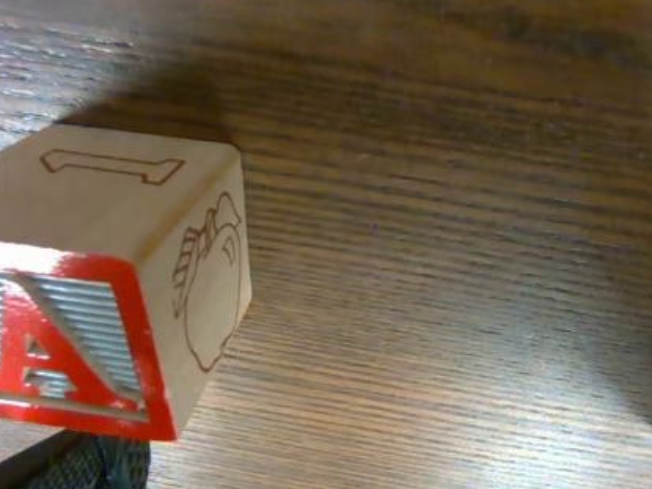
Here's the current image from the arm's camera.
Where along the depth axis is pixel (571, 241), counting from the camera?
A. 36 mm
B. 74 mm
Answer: B
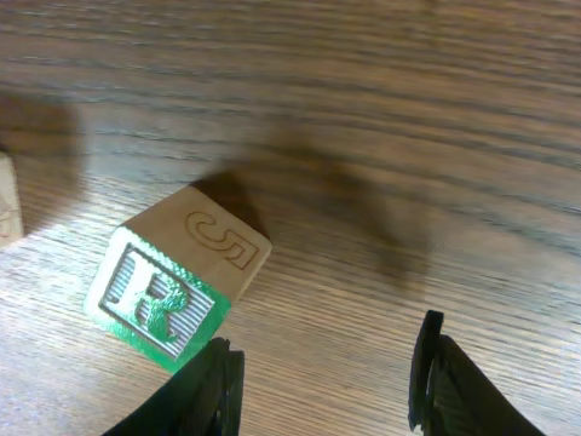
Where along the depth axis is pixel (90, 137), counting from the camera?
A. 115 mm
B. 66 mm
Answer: A
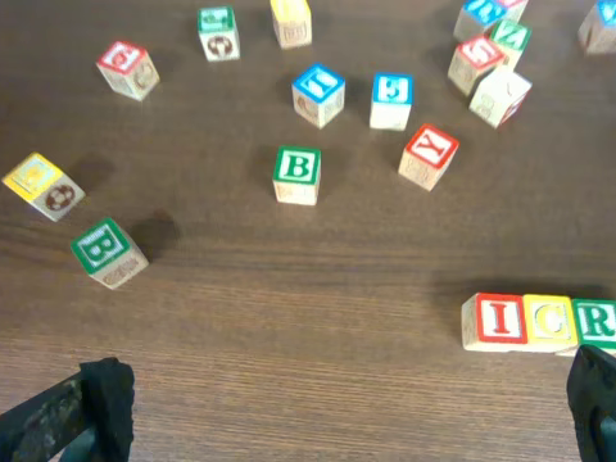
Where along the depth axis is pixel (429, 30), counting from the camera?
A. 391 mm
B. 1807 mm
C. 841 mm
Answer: A
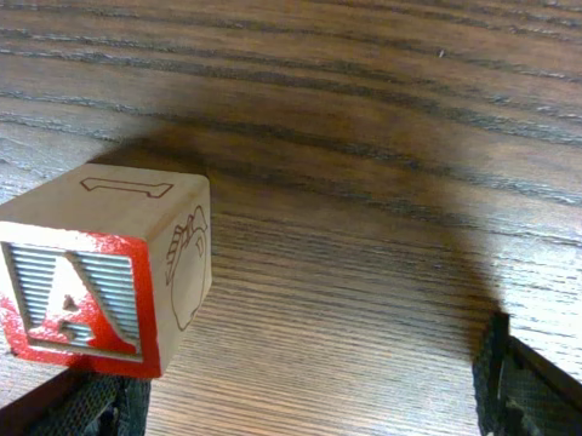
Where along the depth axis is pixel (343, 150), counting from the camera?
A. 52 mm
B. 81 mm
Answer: B
